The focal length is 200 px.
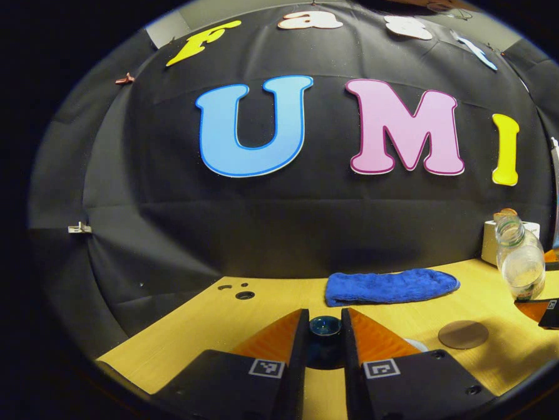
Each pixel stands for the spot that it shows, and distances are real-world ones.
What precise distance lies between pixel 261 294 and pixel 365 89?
67.9cm

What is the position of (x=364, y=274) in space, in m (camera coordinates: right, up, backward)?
(0.247, -0.220, -0.540)

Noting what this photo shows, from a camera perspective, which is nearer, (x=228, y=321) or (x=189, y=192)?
(x=228, y=321)

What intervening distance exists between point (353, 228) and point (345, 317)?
16.52 inches

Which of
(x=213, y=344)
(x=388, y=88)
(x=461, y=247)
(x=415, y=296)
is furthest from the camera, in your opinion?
(x=461, y=247)

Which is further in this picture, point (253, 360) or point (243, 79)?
point (243, 79)

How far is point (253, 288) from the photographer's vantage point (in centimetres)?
56.3

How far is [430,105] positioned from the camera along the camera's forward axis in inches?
14.41

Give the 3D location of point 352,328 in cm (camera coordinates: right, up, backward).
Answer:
(3.9, -8.1, -9.6)

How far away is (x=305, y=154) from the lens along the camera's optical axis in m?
0.471

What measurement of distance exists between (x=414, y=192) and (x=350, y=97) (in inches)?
12.93

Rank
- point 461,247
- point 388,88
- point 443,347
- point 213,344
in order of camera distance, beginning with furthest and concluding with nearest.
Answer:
point 461,247 → point 388,88 → point 213,344 → point 443,347

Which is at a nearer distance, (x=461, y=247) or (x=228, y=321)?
(x=228, y=321)

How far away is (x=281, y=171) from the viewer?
0.489 meters

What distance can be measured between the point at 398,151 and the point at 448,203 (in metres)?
0.232

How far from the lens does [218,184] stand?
52.7 cm

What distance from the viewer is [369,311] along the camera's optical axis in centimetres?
35.1

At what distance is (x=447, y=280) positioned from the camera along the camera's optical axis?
324 mm

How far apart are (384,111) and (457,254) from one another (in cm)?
56.3

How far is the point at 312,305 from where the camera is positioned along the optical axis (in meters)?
0.429

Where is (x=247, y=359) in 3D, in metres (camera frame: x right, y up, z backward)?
(-0.019, -0.073, -0.065)

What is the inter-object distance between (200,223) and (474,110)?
0.953 meters

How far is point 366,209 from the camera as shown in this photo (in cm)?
48.1
